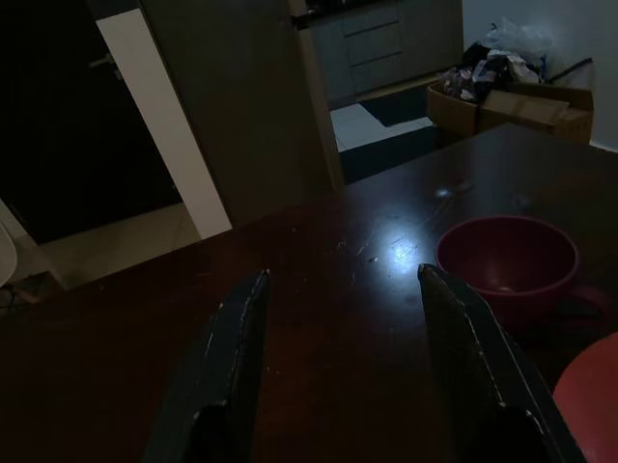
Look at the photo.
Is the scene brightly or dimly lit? It is dimly lit, with much of the scene in shadow.
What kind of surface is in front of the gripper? A dark, shiny tabletop
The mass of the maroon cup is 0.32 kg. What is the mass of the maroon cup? 0.32 kg
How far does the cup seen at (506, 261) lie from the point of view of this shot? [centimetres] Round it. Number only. 32
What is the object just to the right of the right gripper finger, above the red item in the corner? It is a dark pink or maroon cup with a handle.
